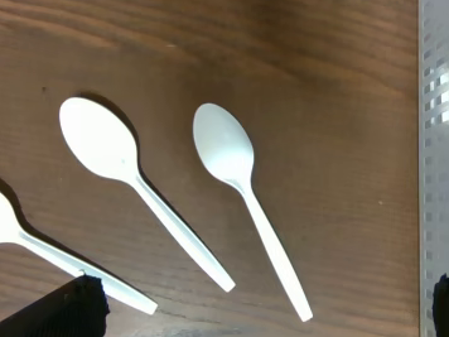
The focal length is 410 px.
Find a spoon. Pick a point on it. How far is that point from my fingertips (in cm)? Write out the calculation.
Where the fingertips would meet: at (261, 298), depth ≈ 9.5 cm
Spoon: at (221, 138), depth ≈ 29.4 cm
Ahead = object depth - fingertip depth = 29.4 - 9.5 = 19.9 cm
Right of the fingertips ≈ -3.0 cm
Down from the fingertips ≈ -4.5 cm
Straight-line distance = sqrt(ahead^2 + right^2 + down^2) = sqrt(19.9^2 + (-3.0)^2 + (-4.5)^2) = 20.6 cm
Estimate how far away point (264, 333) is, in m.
0.28
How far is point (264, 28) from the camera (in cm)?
31.5
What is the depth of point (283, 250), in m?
0.29
